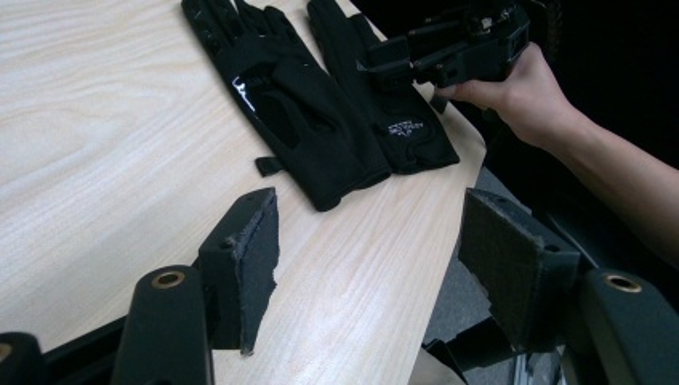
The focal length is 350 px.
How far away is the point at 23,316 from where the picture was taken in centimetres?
13.9

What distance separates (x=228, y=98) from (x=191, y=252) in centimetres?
11.6

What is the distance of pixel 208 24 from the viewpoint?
0.828 feet

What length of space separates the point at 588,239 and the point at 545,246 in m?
0.332

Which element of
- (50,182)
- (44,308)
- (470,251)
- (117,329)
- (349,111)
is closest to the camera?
(117,329)

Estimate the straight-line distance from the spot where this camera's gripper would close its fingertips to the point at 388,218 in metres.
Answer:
0.163

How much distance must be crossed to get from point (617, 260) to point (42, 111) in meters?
0.466

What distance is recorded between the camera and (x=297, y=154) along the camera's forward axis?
23.9 centimetres

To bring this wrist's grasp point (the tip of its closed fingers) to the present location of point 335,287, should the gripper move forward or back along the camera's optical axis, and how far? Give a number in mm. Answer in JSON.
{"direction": "forward", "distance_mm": 107}

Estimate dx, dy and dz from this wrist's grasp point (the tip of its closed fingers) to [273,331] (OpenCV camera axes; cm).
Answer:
(-4.6, 6.7, 7.4)

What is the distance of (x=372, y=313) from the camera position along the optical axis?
226 mm

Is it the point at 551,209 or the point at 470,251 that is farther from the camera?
the point at 551,209

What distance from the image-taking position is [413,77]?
318mm

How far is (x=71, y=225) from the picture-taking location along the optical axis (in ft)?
0.529

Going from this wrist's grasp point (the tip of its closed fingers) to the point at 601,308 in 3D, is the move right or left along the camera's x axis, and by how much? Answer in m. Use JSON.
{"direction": "right", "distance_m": 0.034}

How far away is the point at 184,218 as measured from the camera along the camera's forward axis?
19.1cm

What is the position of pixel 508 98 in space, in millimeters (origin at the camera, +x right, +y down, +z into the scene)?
(151, -84, 311)

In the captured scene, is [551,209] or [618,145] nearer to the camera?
[618,145]

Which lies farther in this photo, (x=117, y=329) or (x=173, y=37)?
(x=173, y=37)

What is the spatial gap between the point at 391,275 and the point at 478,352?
30.4 centimetres

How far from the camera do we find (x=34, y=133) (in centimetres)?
17.1

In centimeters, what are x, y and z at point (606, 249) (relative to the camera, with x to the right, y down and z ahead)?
(26.1, 5.6, 33.8)

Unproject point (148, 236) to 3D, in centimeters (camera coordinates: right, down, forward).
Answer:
(-9.8, 2.3, 17.7)

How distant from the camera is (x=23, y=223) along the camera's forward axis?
0.152 meters

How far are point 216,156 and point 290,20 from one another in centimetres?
17.9

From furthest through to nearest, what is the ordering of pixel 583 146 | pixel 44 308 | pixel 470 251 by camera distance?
pixel 583 146 → pixel 44 308 → pixel 470 251

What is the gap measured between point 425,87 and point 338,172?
213 mm
